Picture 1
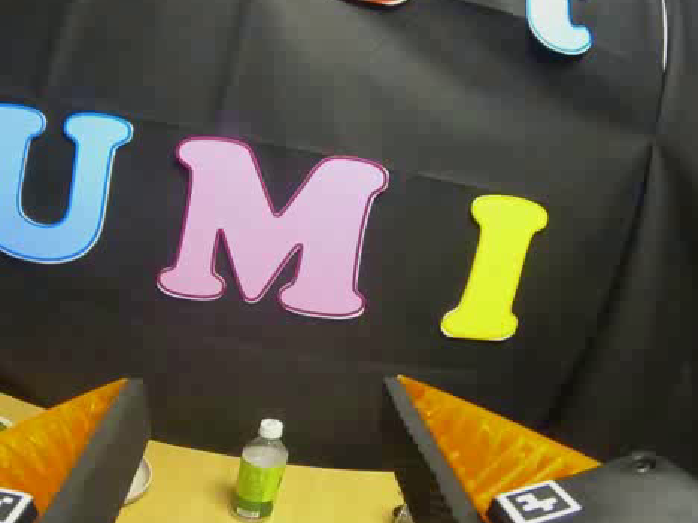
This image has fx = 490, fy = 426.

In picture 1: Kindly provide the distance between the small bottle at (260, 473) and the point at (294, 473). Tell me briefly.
approx 23.1cm
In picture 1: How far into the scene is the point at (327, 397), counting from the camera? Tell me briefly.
85.5cm, roughly.
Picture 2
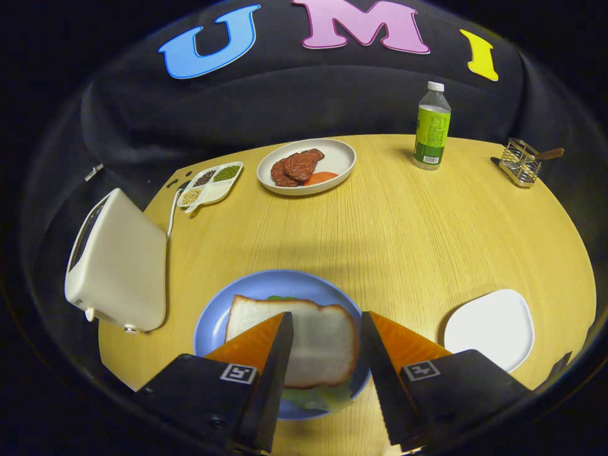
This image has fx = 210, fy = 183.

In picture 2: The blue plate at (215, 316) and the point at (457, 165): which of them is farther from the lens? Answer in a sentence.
I'd go with the point at (457, 165).
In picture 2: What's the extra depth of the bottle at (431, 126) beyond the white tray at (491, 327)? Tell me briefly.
Around 14.0cm deeper.
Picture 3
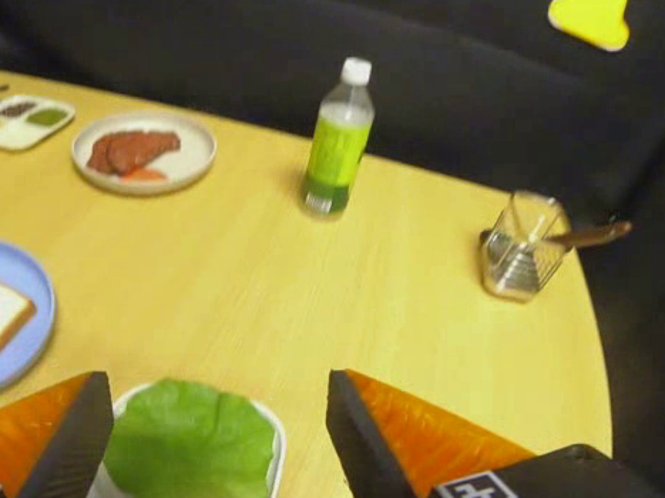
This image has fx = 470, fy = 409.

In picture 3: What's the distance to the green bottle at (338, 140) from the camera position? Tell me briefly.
50.6cm from the camera.
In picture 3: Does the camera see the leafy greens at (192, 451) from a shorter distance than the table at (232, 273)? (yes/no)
Yes
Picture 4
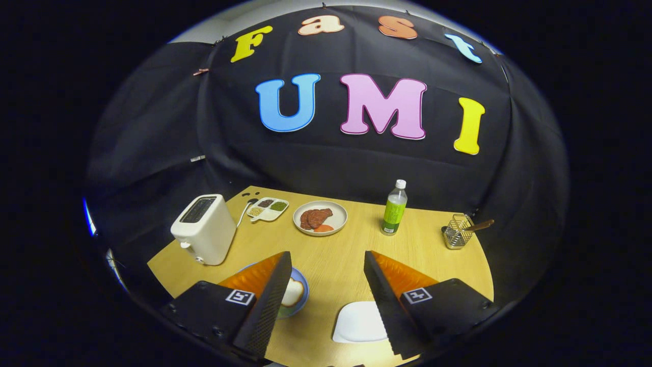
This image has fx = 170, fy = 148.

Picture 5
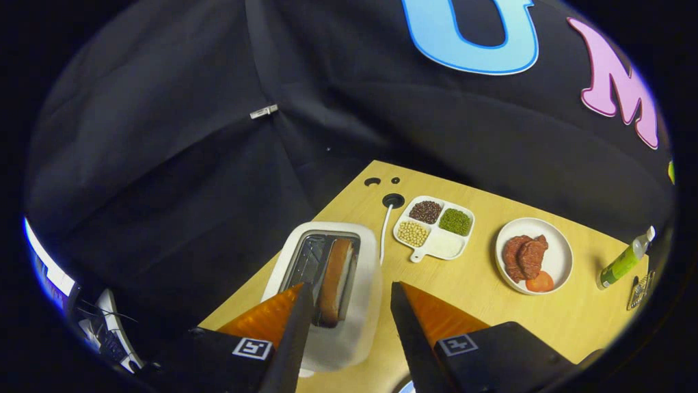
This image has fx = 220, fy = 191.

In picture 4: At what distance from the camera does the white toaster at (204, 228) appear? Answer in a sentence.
It's about 32.9cm away.
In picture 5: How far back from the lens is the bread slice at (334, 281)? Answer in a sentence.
It's 19.3cm away.
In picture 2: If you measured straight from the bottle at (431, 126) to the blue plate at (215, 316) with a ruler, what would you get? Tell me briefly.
roughly 47.0cm
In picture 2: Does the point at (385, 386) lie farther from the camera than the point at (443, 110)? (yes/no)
No
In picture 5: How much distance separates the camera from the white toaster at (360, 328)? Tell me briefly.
Somewhere near 18.7cm.
